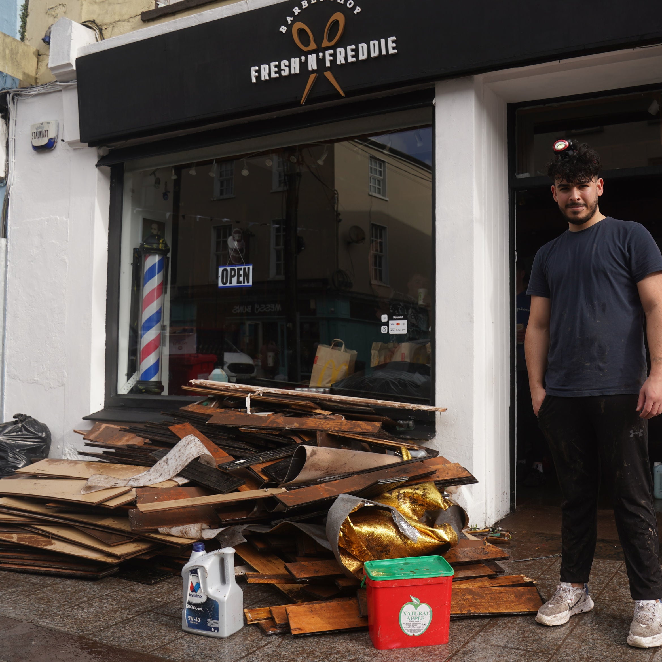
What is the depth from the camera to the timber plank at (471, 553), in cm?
374.0
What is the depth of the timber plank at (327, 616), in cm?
337.9
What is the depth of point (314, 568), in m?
3.619
